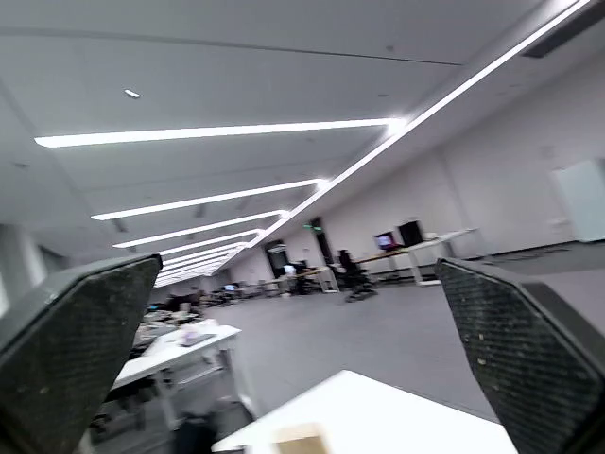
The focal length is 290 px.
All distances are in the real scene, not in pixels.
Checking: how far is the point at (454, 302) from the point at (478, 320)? 12mm
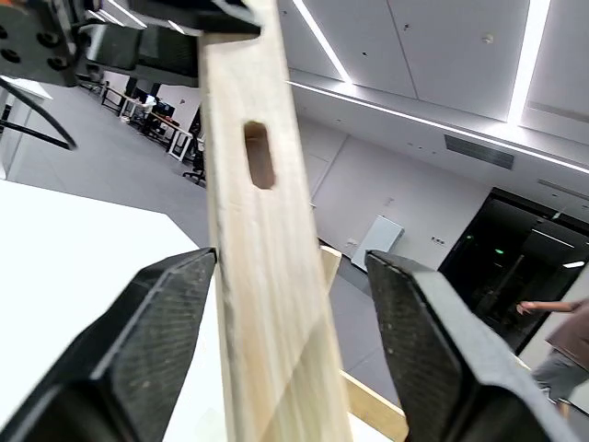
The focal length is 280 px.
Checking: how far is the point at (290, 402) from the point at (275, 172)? 92mm
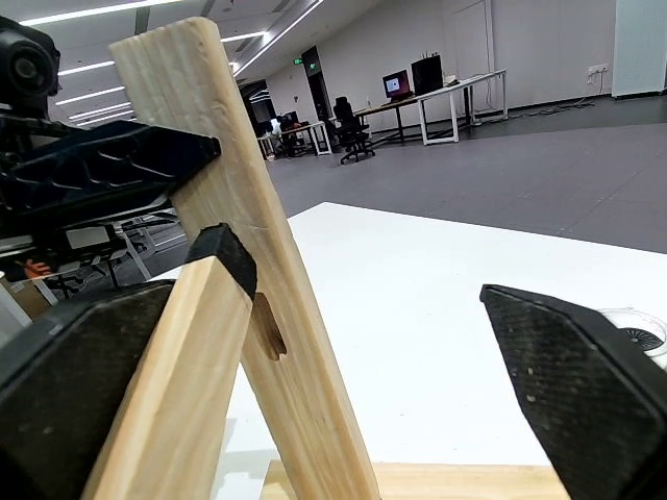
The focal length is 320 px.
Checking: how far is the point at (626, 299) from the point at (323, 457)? 301mm
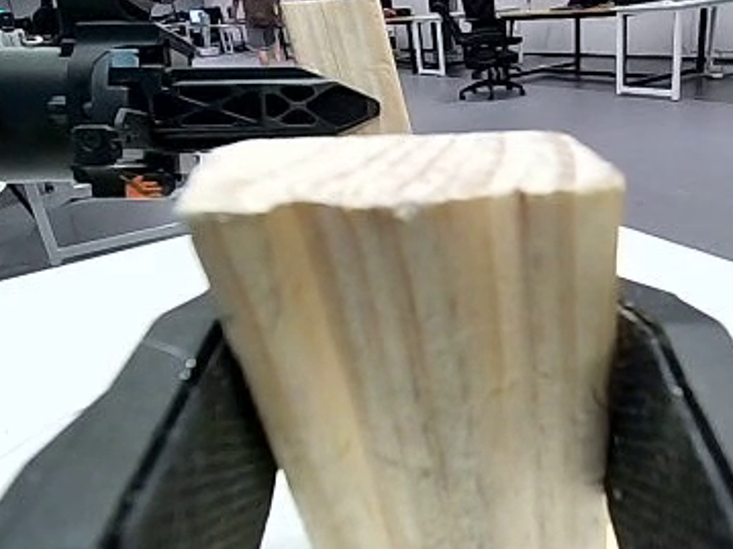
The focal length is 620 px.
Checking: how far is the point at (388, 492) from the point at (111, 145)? 184mm
